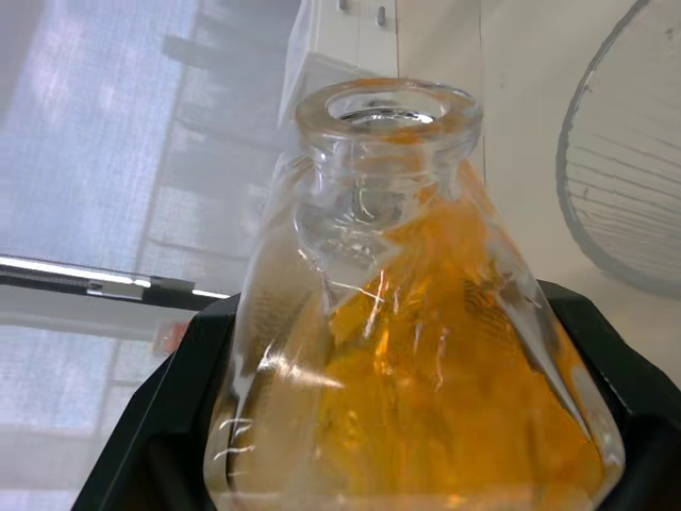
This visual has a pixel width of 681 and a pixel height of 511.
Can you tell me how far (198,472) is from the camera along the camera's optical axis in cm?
6.3

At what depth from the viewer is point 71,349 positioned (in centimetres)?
62.2

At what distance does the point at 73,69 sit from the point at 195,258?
0.39 m

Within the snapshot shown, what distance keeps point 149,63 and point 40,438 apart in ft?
2.13

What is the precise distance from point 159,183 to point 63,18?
33.4cm

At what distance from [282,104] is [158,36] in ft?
1.51

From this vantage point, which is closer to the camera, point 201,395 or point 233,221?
point 201,395

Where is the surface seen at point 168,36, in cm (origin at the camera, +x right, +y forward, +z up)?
(-33.4, 82.1, 42.6)

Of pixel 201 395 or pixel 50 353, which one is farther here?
pixel 50 353

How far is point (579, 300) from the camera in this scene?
2.97 inches

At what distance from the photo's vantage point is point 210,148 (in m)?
0.79

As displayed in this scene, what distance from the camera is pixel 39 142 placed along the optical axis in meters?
0.68

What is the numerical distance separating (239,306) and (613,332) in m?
0.06

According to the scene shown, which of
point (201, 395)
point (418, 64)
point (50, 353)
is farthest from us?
point (50, 353)

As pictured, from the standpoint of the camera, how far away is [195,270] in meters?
0.71

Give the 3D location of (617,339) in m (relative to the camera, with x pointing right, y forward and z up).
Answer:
(0.045, 0.068, -0.014)

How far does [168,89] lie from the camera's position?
0.79 m

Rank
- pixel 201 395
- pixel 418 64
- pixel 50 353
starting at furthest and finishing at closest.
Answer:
pixel 50 353, pixel 418 64, pixel 201 395

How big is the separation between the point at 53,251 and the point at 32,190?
10.5 cm

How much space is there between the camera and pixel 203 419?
0.06 metres

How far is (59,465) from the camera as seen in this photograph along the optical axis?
0.57 meters

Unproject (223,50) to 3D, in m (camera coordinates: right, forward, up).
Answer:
(-0.234, 0.852, 0.413)

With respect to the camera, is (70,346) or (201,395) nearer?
(201,395)
